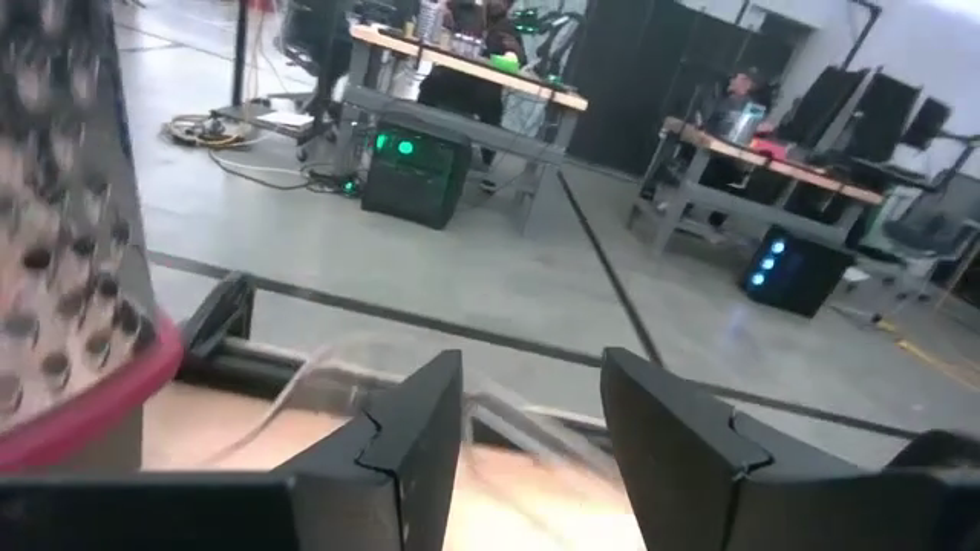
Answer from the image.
Expressed in the hand's own frame, the displacement to the grater @ column 62, row 291 is 13.6 centimeters to the left, 0.3 centimeters up and 3.7 centimeters forward.
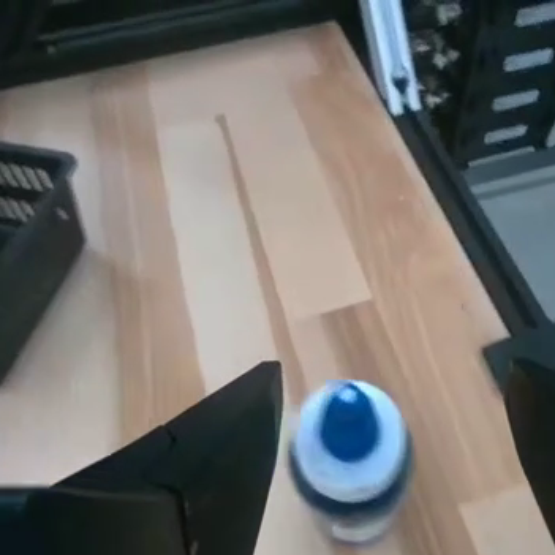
Expressed in the hand's own frame, the displacement to the blue cap @ column 350, row 446 is 1.1 centimeters to the left, 1.9 centimeters down and 0.2 centimeters forward.
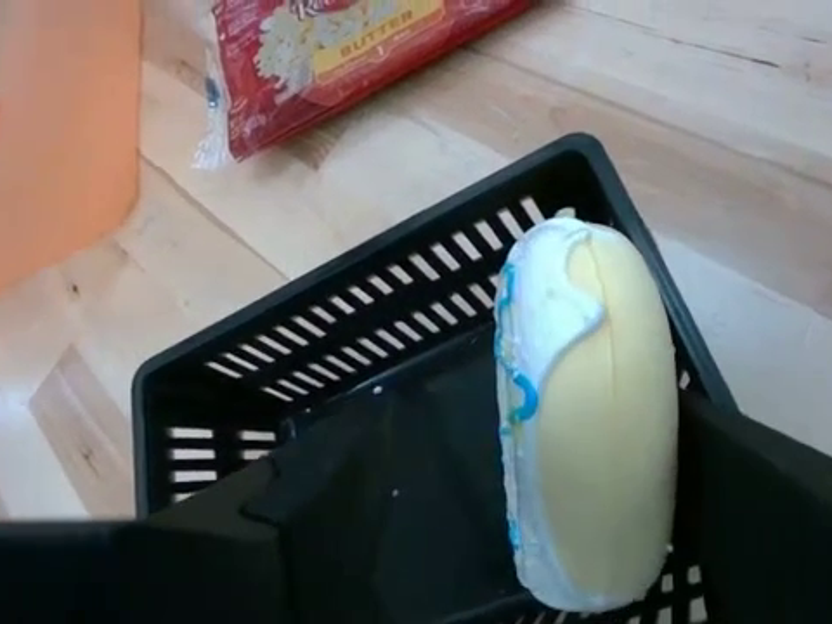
Expressed in the hand's own frame, the displacement to the pale yellow donut is 0.5 centimeters to the right, 1.4 centimeters up and 2.0 centimeters back.
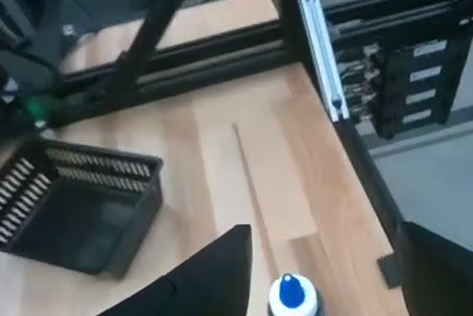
Expressed in the hand's own frame, the displacement to the blue cap is 1.1 centimeters to the left, 8.7 centimeters down and 9.4 centimeters forward.
